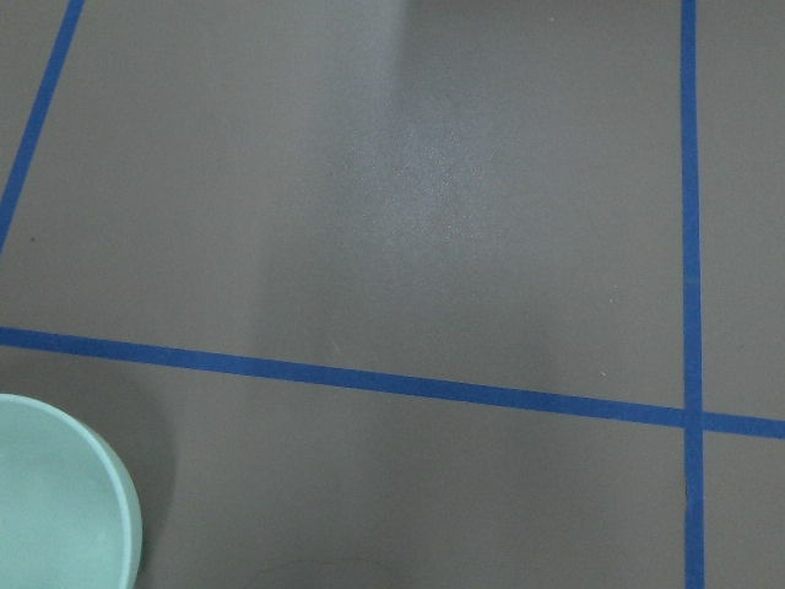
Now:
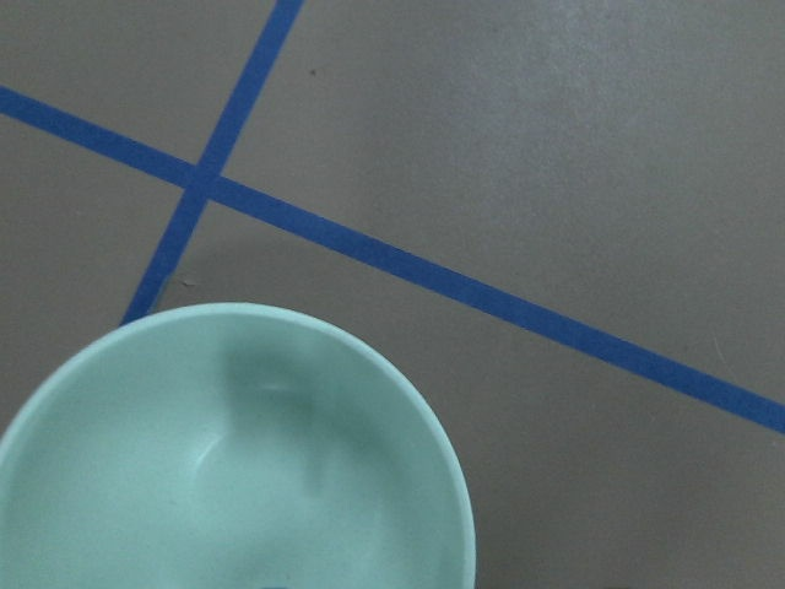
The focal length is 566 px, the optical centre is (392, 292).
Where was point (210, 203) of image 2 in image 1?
out of view
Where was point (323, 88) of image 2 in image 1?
[39, 250]
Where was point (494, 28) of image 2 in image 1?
[147, 184]
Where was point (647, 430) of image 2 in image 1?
[295, 414]
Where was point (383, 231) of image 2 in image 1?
[94, 331]
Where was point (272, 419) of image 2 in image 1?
[29, 477]
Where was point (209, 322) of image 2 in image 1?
out of view
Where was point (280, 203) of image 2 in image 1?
[20, 331]
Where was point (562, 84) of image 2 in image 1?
[197, 207]
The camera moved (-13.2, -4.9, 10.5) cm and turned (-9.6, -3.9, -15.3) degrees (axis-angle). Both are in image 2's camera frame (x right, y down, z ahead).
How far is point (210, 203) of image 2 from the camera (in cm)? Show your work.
Same point in image 1: out of view, so can't triangulate
Estimated depth ≈ 21.4 cm
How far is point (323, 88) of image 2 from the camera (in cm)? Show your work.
Same point in image 1: (39, 250)
Lens distortion: small
With the camera's turn undone = (39, 250) rotated by (9.6, 3.9, 15.3) degrees = (113, 69)
Shift in x = 113 - 323 = -210 px
Pixels from centre = 113 - 392 = -279 px
Depth = (focal length × move right - pixels from centre × move ahead) / shift = (566 × (-13.2) - (-279) × 10.5) / (-210) = (-7471.2 - (-2929.5)) / (-210) = -4541.7 / (-210) = 21.6 cm
